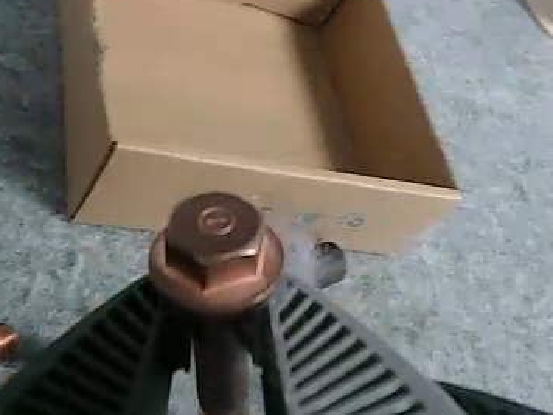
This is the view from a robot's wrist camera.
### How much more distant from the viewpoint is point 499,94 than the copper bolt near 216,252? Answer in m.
By about 0.367 m.

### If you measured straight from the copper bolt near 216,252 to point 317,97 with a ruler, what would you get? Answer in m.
~0.272 m

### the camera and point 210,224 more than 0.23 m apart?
No

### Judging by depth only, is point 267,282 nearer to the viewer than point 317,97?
Yes

